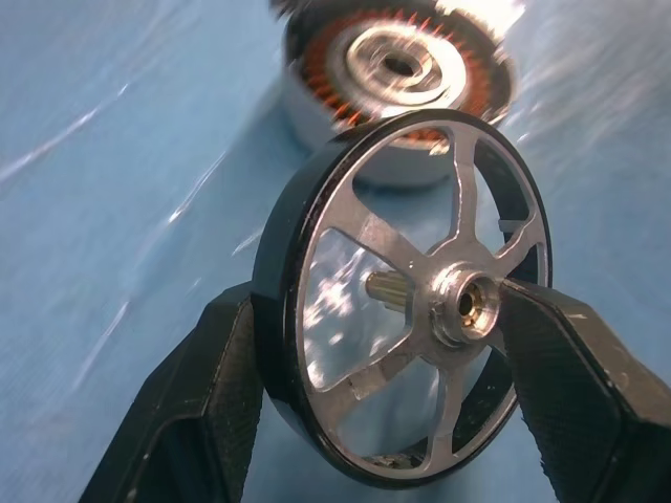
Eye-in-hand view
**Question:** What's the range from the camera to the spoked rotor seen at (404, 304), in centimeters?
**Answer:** Close to 10.2cm.

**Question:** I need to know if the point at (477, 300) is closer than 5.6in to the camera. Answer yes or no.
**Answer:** yes

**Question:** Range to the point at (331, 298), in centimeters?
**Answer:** I'd estimate 14.9cm.

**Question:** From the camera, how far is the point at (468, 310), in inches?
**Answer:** The depth is 3.8in.

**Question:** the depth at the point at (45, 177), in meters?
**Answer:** Maybe 0.158m.

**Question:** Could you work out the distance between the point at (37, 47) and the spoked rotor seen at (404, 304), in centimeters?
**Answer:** It's about 20.4cm.

